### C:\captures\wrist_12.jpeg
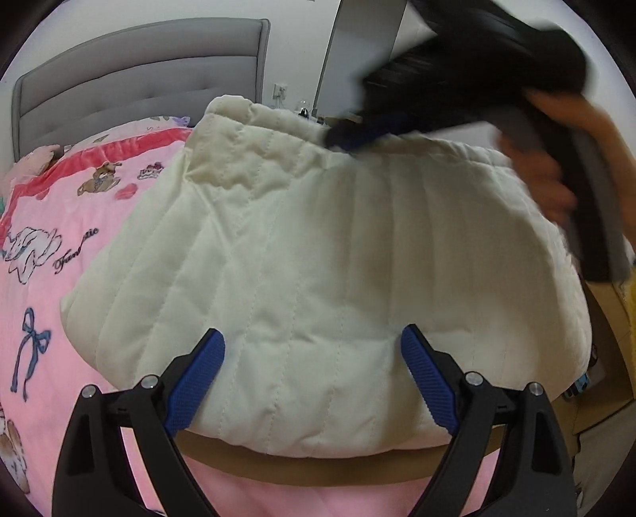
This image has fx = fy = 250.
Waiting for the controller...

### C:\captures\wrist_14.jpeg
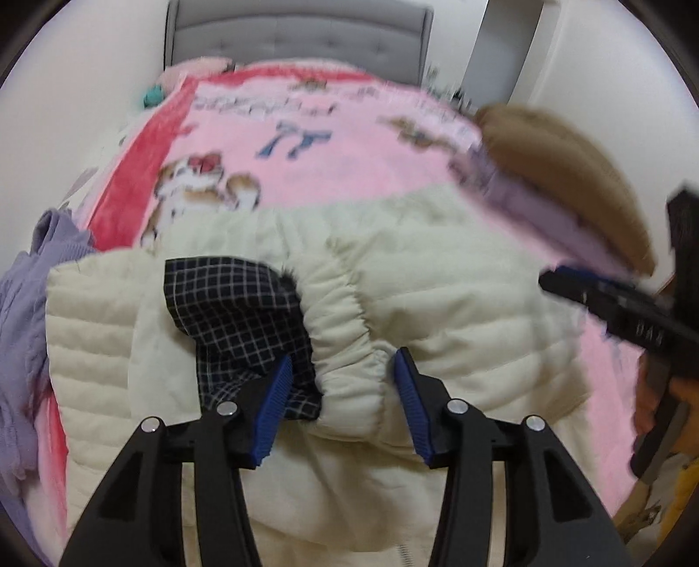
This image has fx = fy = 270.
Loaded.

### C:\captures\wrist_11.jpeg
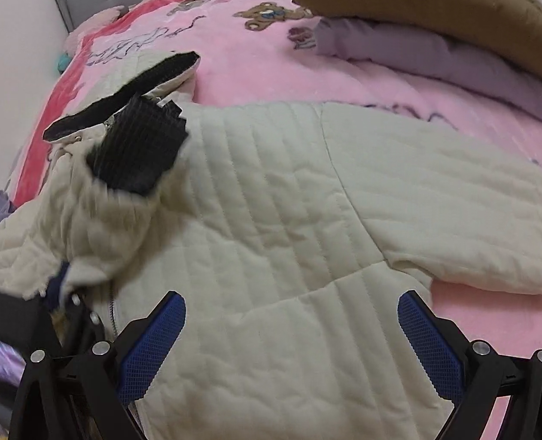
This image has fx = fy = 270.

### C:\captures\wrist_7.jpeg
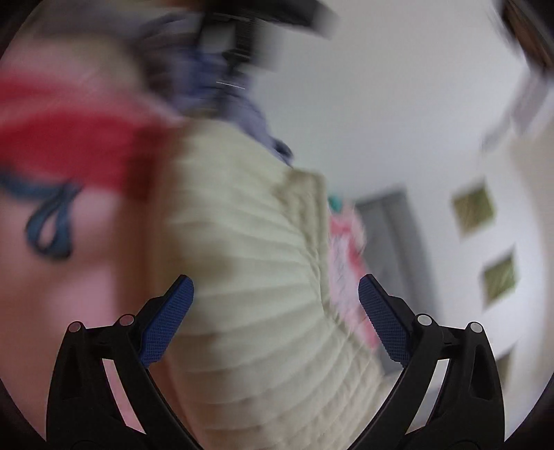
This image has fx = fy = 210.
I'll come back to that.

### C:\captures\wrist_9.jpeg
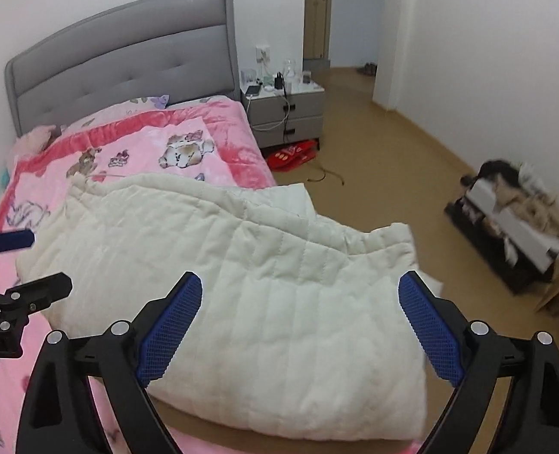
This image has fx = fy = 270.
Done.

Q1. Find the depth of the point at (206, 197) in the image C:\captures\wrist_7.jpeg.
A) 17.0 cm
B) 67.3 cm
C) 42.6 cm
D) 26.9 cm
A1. A)

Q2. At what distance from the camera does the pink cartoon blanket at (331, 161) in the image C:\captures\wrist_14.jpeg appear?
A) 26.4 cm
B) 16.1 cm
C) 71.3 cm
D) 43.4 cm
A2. D)

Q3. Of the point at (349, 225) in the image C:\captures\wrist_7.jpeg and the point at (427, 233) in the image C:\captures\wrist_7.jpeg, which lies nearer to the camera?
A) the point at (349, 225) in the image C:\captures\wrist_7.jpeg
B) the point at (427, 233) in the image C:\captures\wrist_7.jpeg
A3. A)

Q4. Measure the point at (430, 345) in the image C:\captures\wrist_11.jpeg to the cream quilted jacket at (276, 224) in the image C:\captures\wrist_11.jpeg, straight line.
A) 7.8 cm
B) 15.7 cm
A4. B)

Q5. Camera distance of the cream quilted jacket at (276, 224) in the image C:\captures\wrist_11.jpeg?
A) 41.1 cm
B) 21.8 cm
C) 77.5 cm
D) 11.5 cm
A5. B)

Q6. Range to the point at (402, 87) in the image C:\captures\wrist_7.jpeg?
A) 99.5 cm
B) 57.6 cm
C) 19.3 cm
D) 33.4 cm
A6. B)

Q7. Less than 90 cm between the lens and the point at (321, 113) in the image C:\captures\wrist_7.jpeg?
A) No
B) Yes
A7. B)

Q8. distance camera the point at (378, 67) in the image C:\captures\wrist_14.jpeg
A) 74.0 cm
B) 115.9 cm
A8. B)

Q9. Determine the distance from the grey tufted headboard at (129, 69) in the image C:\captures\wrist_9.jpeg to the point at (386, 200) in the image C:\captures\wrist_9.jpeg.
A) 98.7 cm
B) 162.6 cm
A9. B)

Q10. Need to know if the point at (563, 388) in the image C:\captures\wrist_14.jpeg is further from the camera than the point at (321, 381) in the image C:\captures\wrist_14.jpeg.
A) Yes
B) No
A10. A)

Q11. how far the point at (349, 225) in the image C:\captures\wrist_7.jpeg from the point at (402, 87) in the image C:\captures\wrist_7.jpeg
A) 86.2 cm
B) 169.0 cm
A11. A)

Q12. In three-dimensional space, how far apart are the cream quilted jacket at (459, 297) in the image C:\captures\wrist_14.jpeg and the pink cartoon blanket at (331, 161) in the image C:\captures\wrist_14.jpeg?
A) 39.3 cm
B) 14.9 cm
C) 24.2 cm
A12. A)

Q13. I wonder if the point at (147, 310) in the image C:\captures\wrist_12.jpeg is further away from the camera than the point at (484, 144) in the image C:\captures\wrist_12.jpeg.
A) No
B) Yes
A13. A)

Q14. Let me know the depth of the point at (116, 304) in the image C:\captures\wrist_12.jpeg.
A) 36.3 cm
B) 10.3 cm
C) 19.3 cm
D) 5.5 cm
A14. B)

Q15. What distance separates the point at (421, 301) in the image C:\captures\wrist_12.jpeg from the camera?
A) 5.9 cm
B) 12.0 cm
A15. B)

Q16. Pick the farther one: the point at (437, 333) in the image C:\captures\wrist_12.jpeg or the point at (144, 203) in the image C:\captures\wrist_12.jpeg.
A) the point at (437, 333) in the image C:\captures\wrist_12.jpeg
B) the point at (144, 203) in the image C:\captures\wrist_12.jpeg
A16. B)

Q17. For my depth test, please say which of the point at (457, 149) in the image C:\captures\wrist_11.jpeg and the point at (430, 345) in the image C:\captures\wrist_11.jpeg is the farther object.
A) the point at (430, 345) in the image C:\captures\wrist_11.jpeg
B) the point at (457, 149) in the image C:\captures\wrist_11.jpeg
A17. B)

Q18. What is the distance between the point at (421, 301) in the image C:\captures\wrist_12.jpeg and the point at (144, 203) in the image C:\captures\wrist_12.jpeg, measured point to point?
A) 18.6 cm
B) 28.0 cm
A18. A)

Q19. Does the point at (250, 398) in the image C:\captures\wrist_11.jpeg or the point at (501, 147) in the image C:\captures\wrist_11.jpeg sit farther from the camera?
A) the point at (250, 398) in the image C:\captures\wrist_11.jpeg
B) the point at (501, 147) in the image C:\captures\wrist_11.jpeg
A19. B)

